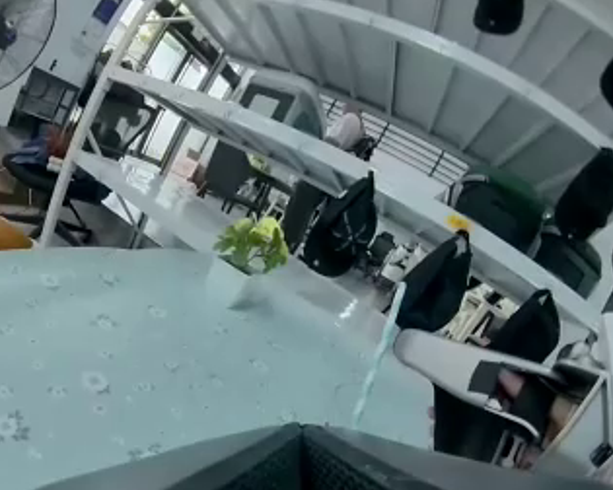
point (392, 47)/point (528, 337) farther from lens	point (392, 47)
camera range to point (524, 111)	73.5 cm
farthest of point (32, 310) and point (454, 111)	point (454, 111)
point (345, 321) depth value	74.5 cm
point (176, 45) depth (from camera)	446.0 cm
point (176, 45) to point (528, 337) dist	604.6 cm
